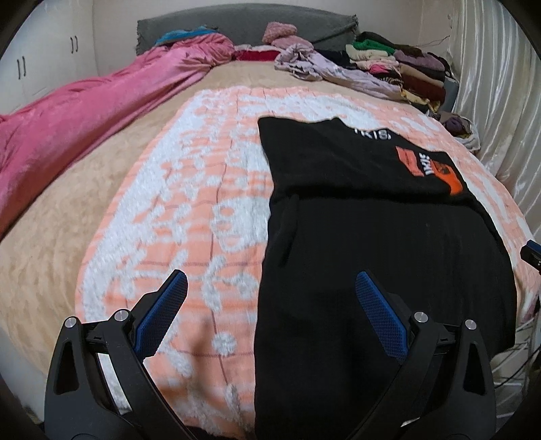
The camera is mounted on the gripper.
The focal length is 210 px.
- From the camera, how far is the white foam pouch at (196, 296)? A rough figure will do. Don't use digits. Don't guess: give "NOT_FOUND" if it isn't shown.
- NOT_FOUND
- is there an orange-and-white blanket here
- Yes
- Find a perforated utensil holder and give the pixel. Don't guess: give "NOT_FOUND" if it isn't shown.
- NOT_FOUND
